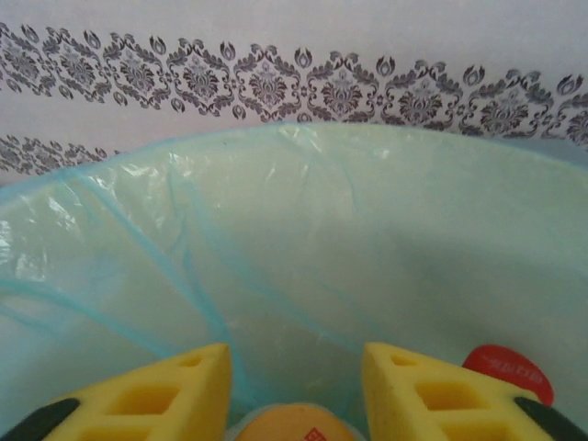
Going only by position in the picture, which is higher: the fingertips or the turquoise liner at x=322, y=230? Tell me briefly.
In the picture, the turquoise liner at x=322, y=230 appears higher than the fingertips.
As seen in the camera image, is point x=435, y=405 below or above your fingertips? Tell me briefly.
In the camera image, point x=435, y=405 is below the fingertips.
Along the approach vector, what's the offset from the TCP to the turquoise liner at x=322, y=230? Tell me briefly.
To be level with the turquoise liner at x=322, y=230, the gripper must still advance 0.043 meters.
